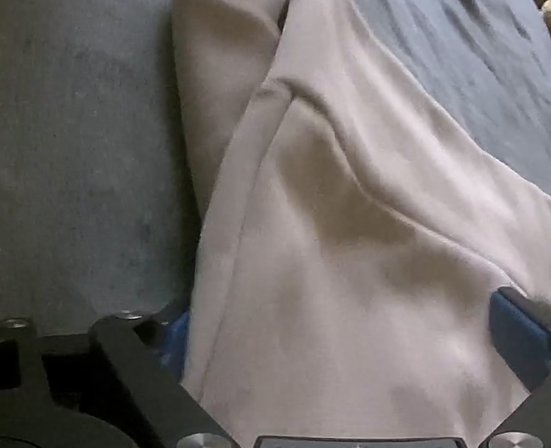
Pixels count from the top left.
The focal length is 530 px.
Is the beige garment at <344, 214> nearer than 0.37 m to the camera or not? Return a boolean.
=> true
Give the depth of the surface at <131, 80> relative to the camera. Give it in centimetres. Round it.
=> about 15 cm
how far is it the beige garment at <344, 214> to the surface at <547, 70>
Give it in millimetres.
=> about 841 mm
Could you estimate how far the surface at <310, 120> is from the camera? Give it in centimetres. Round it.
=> about 16 cm
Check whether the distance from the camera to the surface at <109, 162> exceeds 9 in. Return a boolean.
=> false
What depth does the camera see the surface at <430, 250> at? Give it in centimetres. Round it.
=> about 20 cm
